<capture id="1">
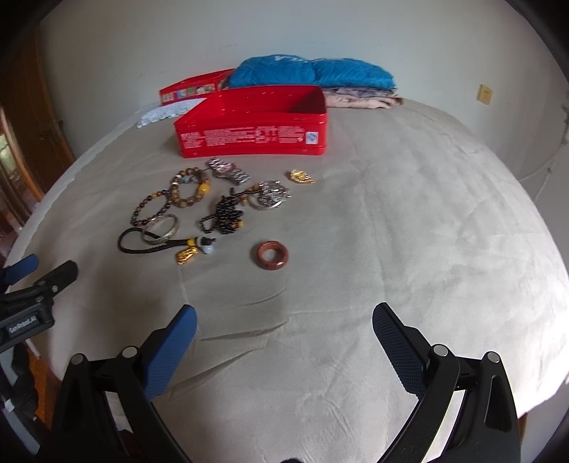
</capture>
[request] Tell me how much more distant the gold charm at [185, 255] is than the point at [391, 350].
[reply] About 12.2 cm
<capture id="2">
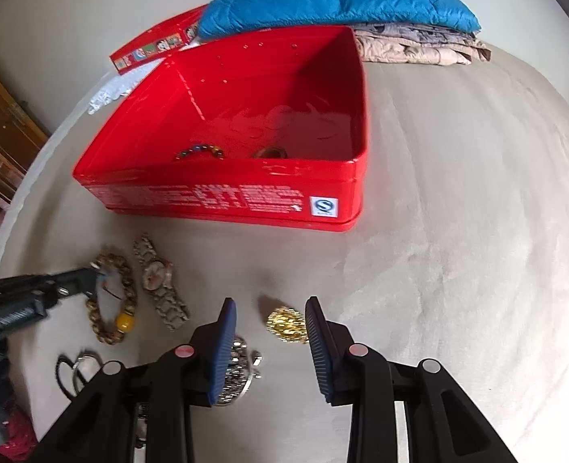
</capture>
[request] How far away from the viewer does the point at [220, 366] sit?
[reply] About 7.4 cm
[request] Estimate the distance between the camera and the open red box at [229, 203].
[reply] About 16.1 cm
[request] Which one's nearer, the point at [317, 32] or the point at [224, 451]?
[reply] The point at [224, 451]
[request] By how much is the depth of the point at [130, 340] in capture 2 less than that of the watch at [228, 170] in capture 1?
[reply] 13.2 cm
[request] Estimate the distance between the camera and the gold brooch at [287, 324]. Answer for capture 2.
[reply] About 14.2 cm
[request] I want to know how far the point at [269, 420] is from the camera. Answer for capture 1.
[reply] About 11.6 cm
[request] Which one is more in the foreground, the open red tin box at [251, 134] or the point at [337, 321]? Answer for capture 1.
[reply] The point at [337, 321]
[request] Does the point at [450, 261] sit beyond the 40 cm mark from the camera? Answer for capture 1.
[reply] No
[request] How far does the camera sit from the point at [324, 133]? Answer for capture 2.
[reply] About 21.5 cm
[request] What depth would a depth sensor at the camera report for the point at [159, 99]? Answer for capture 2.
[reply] About 26.7 cm
